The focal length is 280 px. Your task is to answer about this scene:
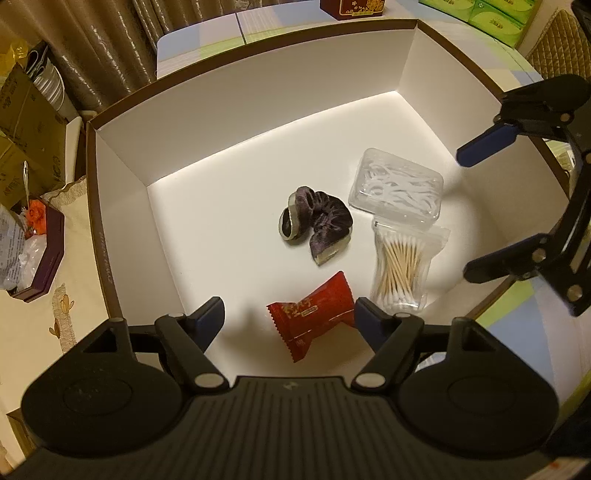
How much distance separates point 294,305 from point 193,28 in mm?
519

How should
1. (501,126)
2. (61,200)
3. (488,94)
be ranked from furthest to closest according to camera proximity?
1. (61,200)
2. (488,94)
3. (501,126)

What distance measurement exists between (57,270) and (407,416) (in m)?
0.817

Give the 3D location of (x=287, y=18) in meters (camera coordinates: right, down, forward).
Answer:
(-0.005, -0.397, 0.390)

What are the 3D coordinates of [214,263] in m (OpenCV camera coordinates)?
(-0.069, 0.027, 0.246)

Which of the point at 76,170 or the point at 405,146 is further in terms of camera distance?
the point at 76,170

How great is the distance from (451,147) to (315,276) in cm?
22.1

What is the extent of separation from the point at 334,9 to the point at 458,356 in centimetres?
54.2

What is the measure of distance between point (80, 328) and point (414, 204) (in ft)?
2.327

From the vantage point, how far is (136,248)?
0.187m

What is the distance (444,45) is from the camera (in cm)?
19.8

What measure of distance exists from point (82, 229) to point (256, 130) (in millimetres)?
595

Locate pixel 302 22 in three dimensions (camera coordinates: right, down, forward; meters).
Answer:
(0.022, -0.376, 0.382)

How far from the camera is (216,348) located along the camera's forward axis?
0.724ft

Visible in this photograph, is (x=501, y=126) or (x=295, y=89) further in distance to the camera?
(x=295, y=89)

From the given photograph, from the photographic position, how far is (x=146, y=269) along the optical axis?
190 mm

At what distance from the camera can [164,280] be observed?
0.708ft

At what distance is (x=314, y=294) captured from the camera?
0.703 ft

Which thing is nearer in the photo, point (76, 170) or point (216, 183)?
point (216, 183)

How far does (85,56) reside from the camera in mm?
833

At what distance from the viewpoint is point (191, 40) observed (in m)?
0.376

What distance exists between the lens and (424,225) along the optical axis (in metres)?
0.238

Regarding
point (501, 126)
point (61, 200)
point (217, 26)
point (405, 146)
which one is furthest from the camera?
point (61, 200)
